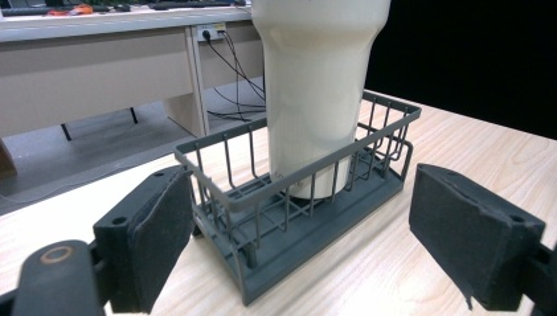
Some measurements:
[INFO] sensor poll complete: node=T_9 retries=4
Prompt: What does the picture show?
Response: A cream-coloured tumbler stands in a dark grey wire basket on a wooden table, between two dark gripper fingers.

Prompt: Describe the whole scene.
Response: A dark wire basket sits on a light wood-grain table with a pale tumbler in it, and dark gripper fingers reach in from both sides. Behind it are a desk with items on top, some hanging cables and a grey floor. The upper right of the background is black.

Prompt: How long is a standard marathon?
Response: About 42.2 kilometres.

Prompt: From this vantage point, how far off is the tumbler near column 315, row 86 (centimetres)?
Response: 19.5

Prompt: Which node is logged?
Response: The logged node is T_9.

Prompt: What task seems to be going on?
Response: Placing or picking up a tumbler at a basket.

